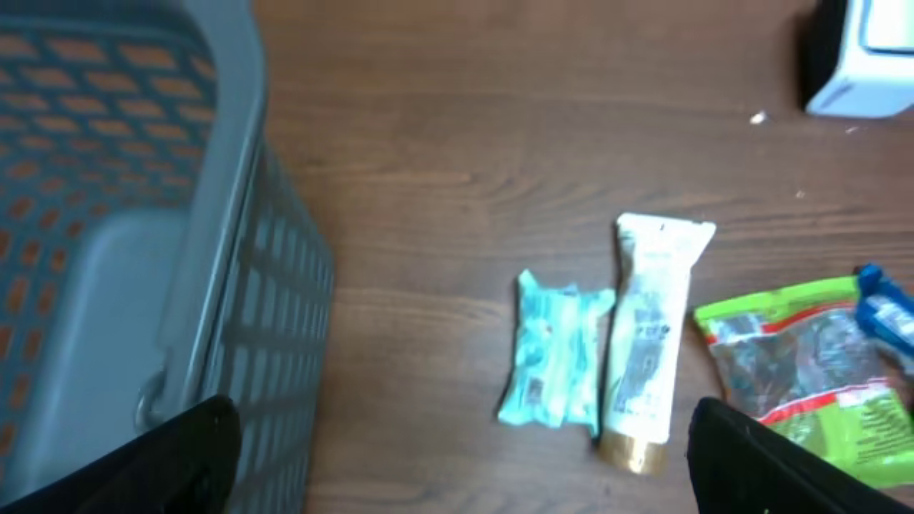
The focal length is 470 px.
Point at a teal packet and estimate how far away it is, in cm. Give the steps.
Position in the image: (550, 399)
Endpoints: (548, 425), (569, 286)
Size in pixels = √((569 − 548)² + (425 − 286)²) = 141 px
True size ≈ 11.6 cm
Distance = focal length × true size ÷ size in pixels = 470 × 11.6 ÷ 141 = 38.7 cm
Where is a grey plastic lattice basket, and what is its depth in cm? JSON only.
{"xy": [134, 143], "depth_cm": 29.9}
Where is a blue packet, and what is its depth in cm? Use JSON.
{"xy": [887, 306], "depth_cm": 37.7}
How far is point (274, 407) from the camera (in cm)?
25.4
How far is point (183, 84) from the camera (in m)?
0.234
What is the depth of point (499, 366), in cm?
40.8
